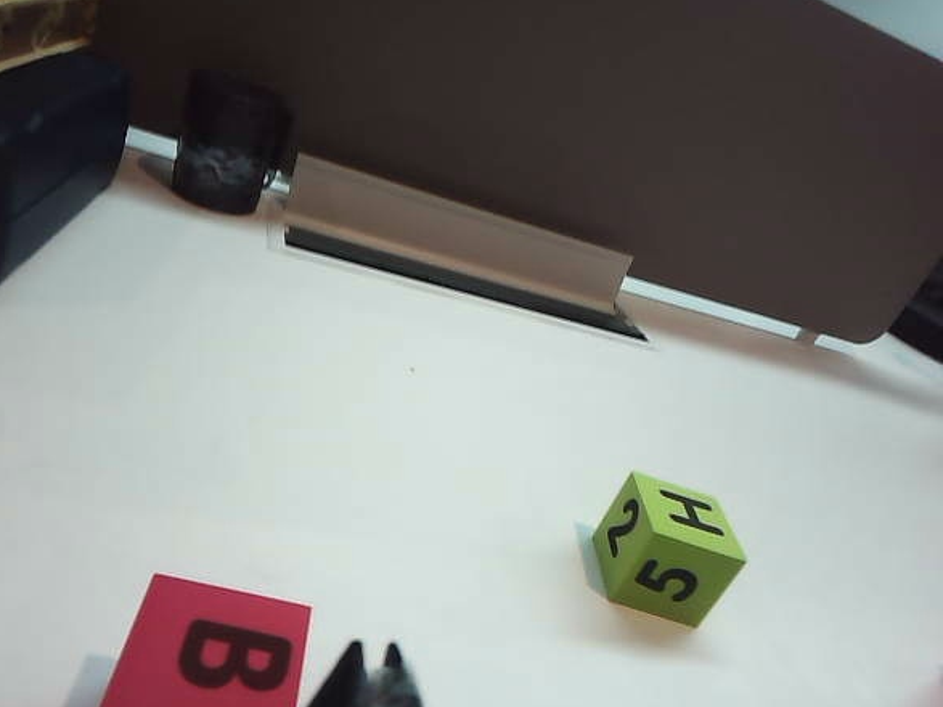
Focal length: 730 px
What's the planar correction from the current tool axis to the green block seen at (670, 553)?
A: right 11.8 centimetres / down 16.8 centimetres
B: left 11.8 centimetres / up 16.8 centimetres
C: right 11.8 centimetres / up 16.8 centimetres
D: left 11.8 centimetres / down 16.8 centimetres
A

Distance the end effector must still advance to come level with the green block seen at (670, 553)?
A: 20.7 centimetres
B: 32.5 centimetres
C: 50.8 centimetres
A

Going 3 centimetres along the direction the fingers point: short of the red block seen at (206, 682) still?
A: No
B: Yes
B

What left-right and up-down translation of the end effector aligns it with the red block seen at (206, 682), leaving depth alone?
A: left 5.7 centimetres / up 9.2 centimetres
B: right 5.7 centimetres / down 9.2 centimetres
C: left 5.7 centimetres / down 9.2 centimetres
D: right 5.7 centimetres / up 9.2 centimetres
C

